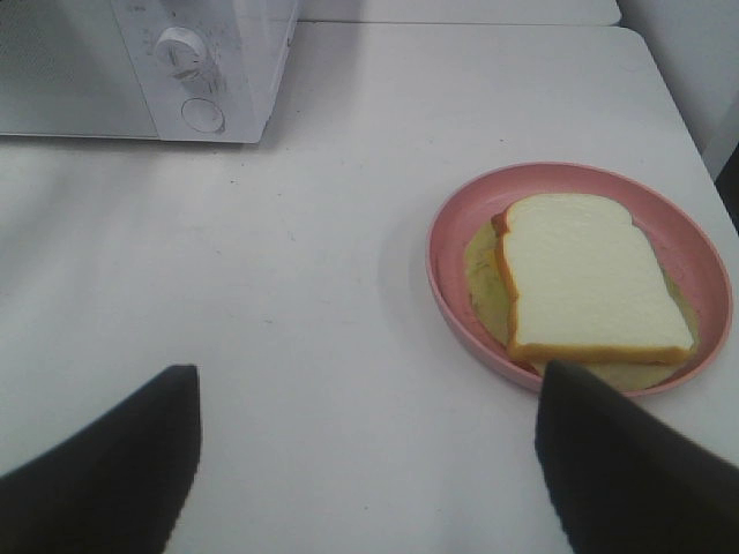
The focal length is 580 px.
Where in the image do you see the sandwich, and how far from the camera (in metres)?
[588, 278], 0.374 metres

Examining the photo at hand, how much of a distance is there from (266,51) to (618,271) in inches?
13.86

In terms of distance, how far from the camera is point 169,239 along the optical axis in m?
0.467

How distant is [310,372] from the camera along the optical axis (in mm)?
385

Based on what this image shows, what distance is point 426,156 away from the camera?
529mm

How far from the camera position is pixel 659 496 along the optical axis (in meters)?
0.077

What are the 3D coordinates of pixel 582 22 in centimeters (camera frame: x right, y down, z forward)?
(24.8, -27.0, 67.6)

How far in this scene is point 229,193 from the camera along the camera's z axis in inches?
19.71

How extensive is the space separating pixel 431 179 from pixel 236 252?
0.180 m

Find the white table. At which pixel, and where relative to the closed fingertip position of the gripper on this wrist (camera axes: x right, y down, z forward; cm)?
(300, 289), offset (-5.1, -0.5, 31.1)

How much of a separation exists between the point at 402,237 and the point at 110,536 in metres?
0.392

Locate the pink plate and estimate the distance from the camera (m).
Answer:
(452, 237), 0.449 m

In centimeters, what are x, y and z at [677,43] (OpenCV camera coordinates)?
(32.2, -22.1, 60.8)

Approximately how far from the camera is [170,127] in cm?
51.2

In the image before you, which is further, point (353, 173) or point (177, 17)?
point (353, 173)

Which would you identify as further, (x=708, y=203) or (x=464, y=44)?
(x=464, y=44)

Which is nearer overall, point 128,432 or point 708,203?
point 128,432

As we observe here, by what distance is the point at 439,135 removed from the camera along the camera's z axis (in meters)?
0.549

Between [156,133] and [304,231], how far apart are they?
17.1 centimetres

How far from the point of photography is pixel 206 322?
41.3 centimetres
